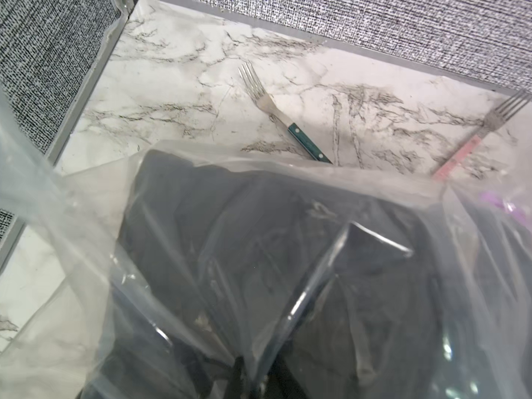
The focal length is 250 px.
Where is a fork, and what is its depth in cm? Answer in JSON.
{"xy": [253, 86], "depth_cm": 35.2}
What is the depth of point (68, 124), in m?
0.367
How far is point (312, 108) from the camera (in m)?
0.349
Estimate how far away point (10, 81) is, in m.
0.293
